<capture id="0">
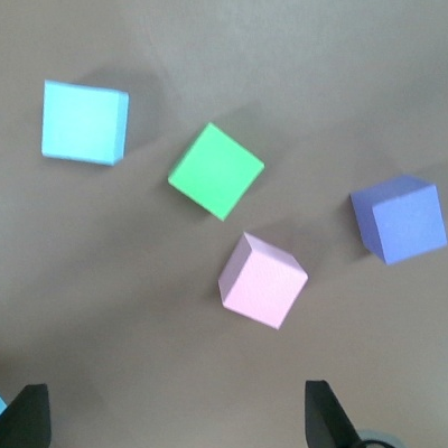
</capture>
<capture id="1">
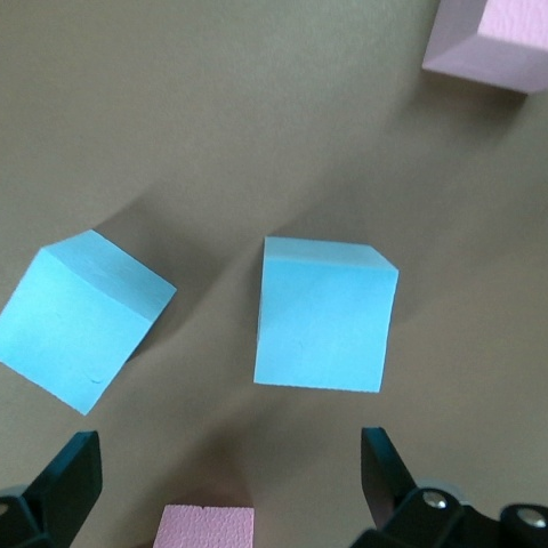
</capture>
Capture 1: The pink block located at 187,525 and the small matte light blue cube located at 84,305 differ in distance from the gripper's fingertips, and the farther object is the pink block.
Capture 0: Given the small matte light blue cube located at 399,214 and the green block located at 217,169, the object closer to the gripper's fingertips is the green block.
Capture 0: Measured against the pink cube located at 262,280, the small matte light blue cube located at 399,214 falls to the right in the image.
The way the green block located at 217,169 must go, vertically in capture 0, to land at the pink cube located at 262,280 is down.
